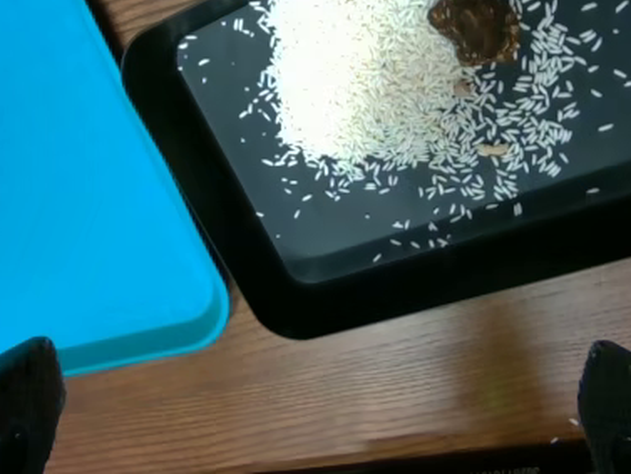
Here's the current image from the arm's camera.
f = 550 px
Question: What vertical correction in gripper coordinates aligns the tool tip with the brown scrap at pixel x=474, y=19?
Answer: Up: 3.2 centimeters.

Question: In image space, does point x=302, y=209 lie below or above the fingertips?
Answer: Above.

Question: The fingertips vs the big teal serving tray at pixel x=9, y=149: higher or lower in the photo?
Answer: Lower.

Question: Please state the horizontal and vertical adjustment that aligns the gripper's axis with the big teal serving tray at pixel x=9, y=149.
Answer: Left: 19.5 centimeters and down: 5.8 centimeters.

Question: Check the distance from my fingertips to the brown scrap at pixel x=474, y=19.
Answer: 18.9 centimeters.

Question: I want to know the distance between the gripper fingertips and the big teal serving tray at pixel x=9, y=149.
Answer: 31.4 centimeters.

